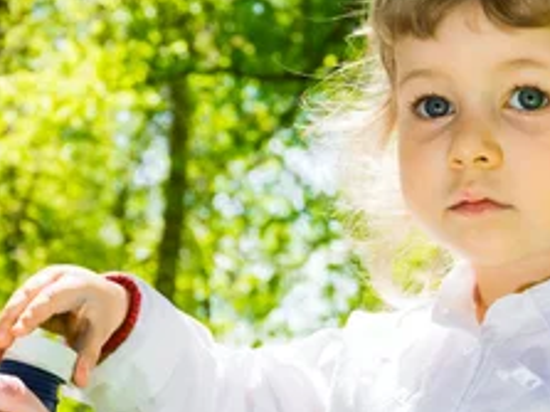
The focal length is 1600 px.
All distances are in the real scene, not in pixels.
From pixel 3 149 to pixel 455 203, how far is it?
11539 millimetres

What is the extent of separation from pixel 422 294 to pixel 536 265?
37 centimetres

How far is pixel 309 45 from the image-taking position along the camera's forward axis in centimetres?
1070

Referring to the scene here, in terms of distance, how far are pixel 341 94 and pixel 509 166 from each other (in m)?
0.65

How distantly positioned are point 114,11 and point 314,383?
11.3 metres

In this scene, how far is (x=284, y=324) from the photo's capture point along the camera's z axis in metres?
14.9

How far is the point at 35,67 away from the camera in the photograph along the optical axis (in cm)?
1625

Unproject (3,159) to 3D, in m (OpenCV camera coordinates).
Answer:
(-2.35, -0.41, 13.82)

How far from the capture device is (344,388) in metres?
2.26

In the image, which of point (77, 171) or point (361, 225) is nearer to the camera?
point (361, 225)

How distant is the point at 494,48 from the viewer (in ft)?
6.91

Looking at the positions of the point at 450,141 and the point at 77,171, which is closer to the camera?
the point at 450,141

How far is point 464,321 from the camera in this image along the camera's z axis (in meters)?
2.25

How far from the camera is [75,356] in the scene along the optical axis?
75.7 inches

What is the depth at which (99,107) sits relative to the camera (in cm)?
1280

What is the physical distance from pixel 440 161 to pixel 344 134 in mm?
518

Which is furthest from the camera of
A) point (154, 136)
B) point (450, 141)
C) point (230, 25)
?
point (154, 136)

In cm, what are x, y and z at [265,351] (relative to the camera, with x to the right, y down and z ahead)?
(-1, 22, 241)

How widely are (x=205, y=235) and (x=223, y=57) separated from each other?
7.48m

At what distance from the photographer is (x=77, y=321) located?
218 cm

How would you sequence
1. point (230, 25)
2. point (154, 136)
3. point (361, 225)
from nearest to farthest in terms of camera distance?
point (361, 225) → point (230, 25) → point (154, 136)

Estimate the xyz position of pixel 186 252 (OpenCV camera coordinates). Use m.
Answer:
(-1.09, 0.58, 19.66)
